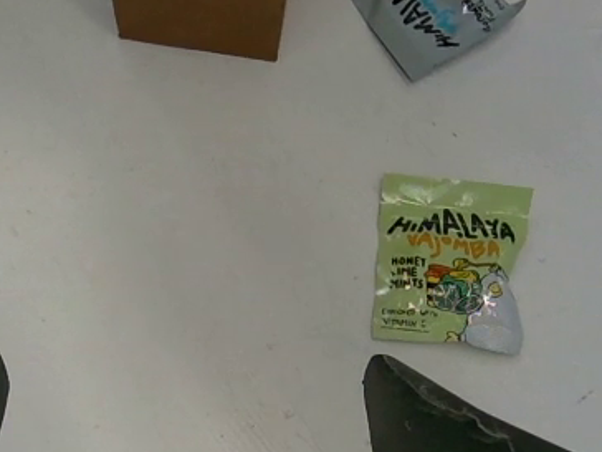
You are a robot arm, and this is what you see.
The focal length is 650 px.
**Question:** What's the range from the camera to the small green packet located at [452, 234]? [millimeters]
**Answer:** 393 millimeters

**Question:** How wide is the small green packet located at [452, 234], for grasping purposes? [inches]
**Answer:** 3.1 inches

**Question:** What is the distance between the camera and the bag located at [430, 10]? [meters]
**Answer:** 0.443 meters

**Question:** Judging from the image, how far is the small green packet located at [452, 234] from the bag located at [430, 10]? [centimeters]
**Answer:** 16.7 centimeters

